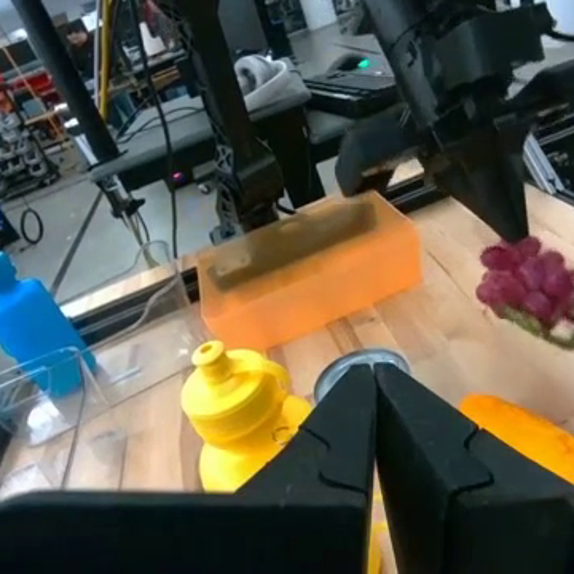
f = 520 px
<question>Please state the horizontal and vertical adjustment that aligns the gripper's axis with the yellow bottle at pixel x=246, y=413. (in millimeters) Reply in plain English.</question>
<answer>Move 48 mm left and 82 mm down.</answer>
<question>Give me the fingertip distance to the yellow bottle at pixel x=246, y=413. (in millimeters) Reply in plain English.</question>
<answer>It's 147 mm.</answer>
